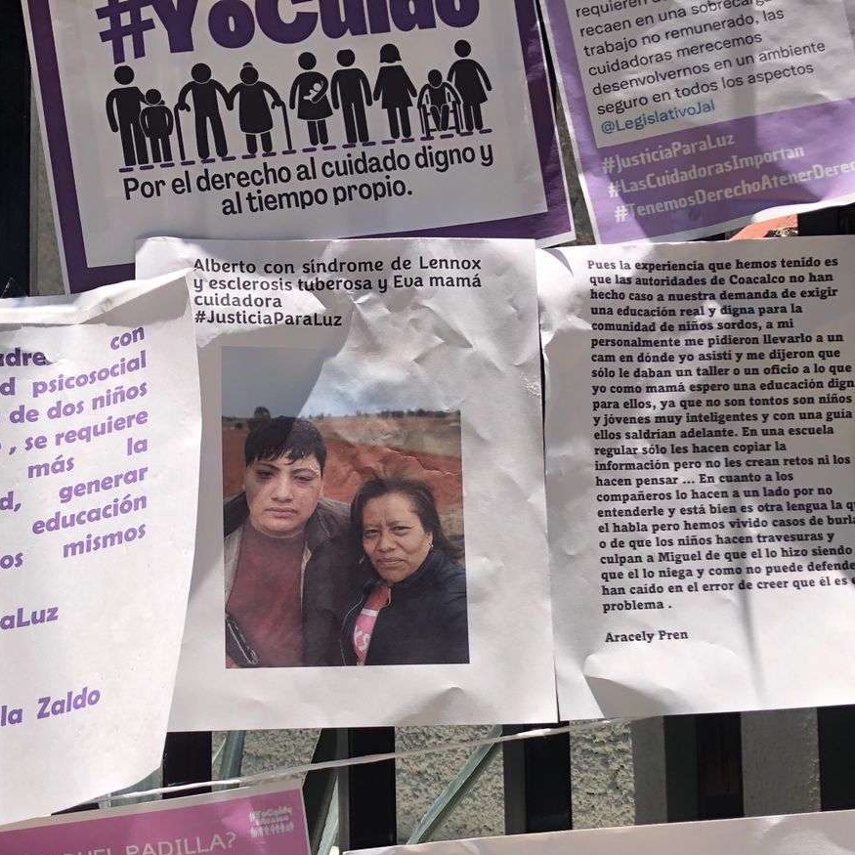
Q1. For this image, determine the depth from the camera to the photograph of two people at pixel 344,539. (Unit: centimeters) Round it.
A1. 93 cm.

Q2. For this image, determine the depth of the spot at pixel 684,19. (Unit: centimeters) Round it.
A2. 95 cm.

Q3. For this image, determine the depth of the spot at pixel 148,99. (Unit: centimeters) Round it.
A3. 92 cm.

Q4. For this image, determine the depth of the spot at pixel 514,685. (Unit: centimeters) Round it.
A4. 93 cm.

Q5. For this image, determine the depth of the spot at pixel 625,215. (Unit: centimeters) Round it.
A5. 96 cm.

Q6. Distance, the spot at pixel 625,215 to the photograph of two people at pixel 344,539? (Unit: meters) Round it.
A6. 0.24 m.

